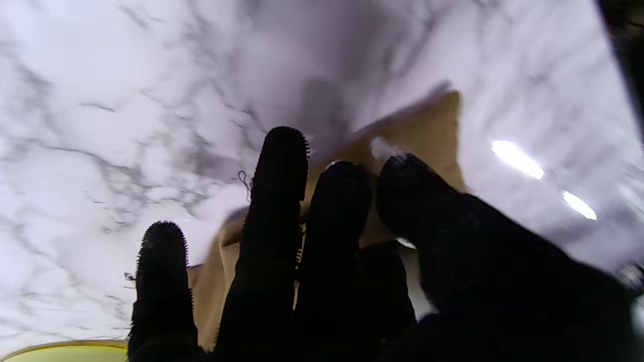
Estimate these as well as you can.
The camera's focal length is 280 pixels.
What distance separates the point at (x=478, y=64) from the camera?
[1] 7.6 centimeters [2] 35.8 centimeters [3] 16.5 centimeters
[3] 16.5 centimeters
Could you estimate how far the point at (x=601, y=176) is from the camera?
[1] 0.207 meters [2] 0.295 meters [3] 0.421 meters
[2] 0.295 meters
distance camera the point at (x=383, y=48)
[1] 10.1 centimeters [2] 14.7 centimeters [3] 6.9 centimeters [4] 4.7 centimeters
[2] 14.7 centimeters
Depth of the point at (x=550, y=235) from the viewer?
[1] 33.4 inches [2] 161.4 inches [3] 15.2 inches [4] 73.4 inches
[3] 15.2 inches
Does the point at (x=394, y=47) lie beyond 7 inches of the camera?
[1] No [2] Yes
[1] No
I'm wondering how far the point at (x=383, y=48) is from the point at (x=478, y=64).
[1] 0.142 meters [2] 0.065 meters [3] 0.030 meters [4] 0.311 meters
[2] 0.065 meters
